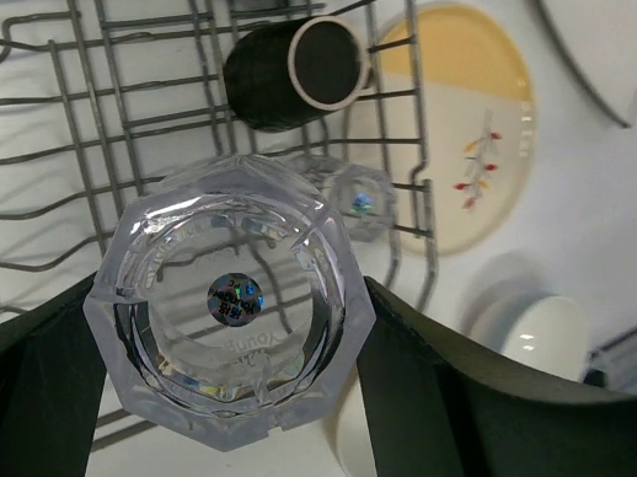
**Question:** open gripper how much for the black mug at [299, 70]? [mm] No need to be exact. Just the number.
**Answer:** 54

